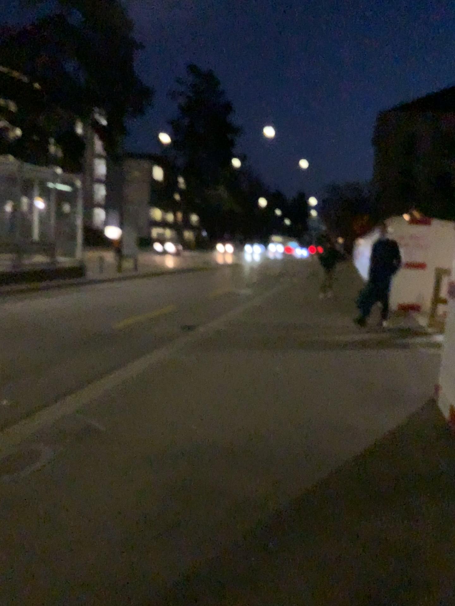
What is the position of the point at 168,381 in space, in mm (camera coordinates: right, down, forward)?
(-564, 821, 4930)

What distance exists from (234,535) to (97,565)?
0.62 metres

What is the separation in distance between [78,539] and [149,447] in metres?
1.06

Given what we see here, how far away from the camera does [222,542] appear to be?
228cm

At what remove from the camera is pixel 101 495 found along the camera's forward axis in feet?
8.69

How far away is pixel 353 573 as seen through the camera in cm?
212

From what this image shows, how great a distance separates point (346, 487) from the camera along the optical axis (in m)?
2.88

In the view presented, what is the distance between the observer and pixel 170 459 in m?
3.13

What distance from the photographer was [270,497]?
2709mm

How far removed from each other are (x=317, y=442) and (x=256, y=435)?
1.41ft

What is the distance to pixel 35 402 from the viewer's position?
165 inches

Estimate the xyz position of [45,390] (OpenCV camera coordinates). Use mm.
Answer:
(-1624, 844, 4559)

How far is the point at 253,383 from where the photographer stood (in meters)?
4.98

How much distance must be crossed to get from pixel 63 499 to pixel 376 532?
1551mm

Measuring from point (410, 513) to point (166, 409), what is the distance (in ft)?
6.72

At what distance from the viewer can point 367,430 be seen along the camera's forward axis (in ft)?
12.5

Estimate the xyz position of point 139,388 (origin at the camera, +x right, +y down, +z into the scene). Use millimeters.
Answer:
(-792, 839, 4652)
